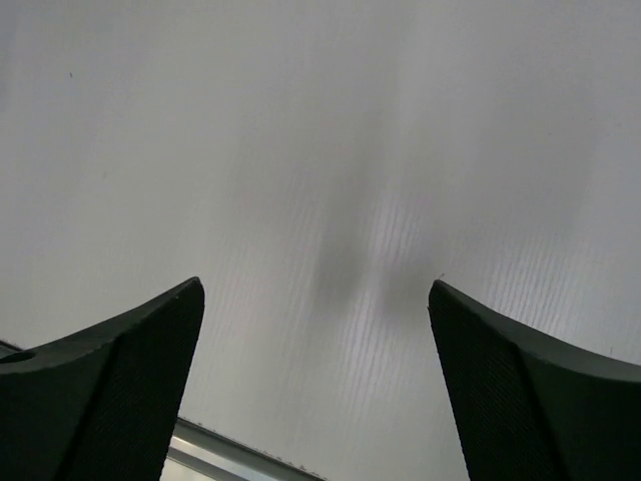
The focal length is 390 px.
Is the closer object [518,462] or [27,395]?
[27,395]

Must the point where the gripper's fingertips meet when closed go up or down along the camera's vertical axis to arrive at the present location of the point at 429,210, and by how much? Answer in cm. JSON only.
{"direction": "up", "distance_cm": 3.7}

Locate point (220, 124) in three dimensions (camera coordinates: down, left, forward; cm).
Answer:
(-8.6, 7.6, 29.3)

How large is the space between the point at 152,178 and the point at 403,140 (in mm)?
195

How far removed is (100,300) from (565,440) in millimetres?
340

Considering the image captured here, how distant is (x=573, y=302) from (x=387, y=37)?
0.667ft

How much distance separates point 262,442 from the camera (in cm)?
28.1

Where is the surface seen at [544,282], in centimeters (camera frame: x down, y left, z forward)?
(2.5, -13.3, 23.3)

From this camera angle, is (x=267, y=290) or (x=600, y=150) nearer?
(x=600, y=150)

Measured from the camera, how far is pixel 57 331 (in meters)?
0.334

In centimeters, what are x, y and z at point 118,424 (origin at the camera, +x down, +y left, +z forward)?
(4.2, 4.6, 8.7)

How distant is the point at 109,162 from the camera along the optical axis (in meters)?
0.320

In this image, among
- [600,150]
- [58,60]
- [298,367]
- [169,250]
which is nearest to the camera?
[600,150]

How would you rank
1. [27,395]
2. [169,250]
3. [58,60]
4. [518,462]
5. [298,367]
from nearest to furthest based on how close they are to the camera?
1. [27,395]
2. [518,462]
3. [298,367]
4. [169,250]
5. [58,60]

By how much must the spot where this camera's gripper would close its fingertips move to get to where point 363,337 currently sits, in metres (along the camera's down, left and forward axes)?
(0.047, -0.030, 0.113)

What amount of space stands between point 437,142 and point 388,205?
0.051 meters

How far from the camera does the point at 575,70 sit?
0.753 feet

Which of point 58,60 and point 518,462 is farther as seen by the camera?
point 58,60

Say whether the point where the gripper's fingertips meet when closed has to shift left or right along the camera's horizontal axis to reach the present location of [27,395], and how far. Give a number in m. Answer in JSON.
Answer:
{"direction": "left", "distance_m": 0.043}

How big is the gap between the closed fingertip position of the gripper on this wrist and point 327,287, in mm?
121

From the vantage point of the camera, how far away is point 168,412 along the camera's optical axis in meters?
0.115

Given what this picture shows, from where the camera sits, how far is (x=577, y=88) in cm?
22.9

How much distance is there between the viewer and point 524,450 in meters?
0.080

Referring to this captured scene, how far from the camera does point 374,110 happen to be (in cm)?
26.2

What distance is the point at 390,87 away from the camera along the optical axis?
25.9cm

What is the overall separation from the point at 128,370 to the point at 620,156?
26.6 cm

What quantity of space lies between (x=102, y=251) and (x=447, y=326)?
0.967 feet
